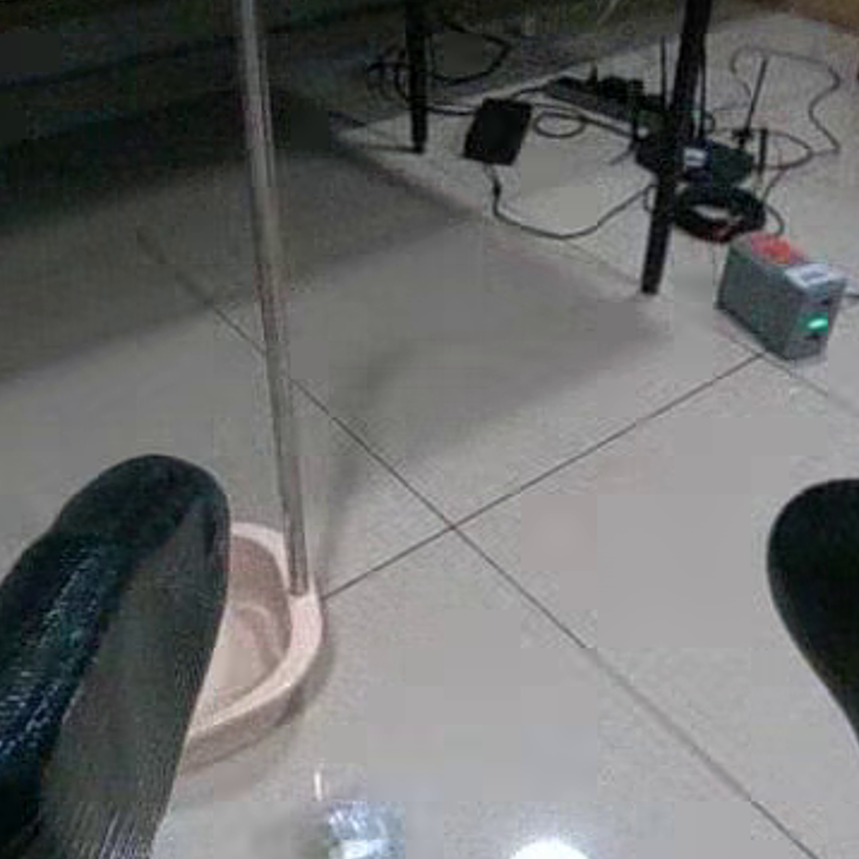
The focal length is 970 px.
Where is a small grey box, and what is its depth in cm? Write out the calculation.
Position in the image: (788, 293)
Edge pixels: (726, 258), (830, 331)
Span in pixels = √((830 − 726)² + (331 − 258)²) = 127 px
True span ≈ 16.4 cm
Distance from the camera = focal length × true span / span in pixels = 970 × 16.4 / 127 = 125.3 cm
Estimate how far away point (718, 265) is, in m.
1.393
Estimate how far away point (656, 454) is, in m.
1.088
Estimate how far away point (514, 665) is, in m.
0.875
